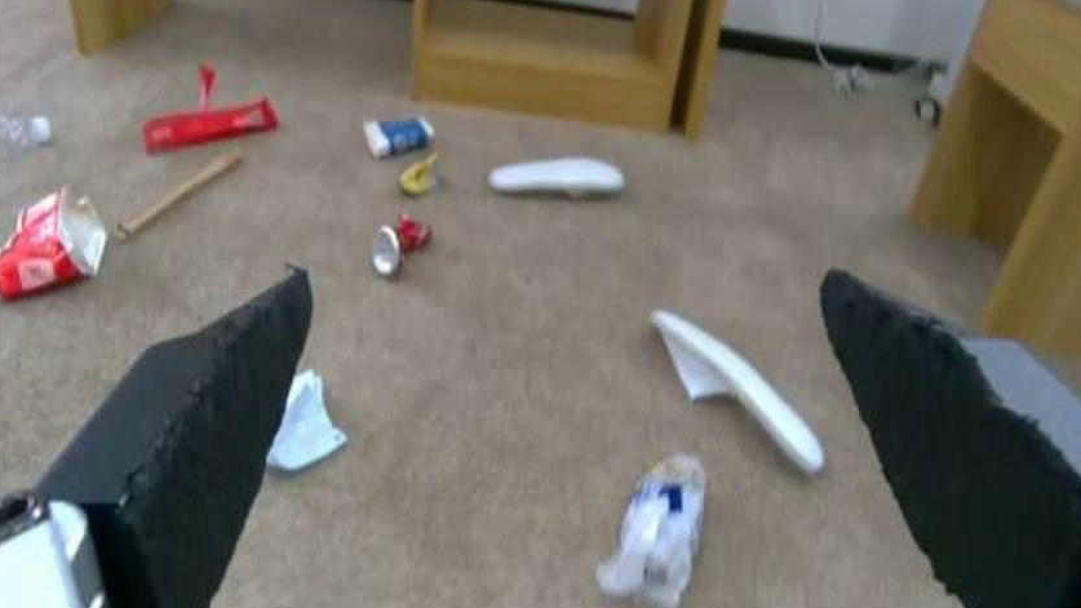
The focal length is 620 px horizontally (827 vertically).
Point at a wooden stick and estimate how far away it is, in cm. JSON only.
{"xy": [227, 163], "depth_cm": 104.5}
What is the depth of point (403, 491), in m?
0.645
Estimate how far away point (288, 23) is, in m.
1.583
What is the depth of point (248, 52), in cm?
142.5
